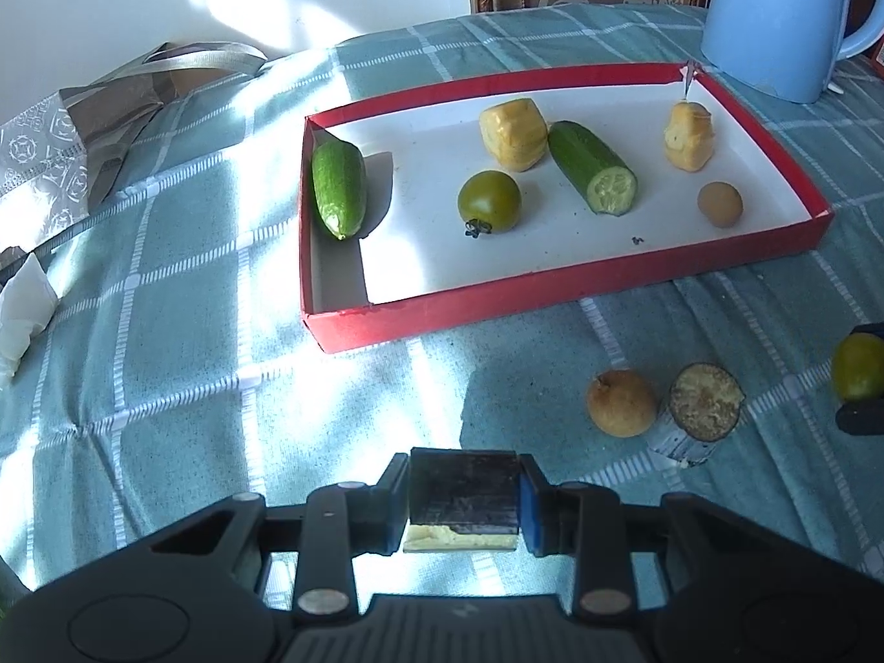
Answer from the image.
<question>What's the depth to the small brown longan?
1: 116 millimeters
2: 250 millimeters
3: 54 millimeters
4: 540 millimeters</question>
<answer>2</answer>
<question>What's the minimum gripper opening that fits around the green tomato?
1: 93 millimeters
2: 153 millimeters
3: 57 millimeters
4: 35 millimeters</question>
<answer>4</answer>
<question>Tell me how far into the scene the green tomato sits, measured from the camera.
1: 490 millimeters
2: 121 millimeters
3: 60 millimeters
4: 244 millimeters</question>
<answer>4</answer>
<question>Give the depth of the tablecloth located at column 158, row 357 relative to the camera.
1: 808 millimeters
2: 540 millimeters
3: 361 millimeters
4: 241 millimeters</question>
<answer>4</answer>
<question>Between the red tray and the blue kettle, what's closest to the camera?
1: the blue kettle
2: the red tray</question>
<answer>2</answer>
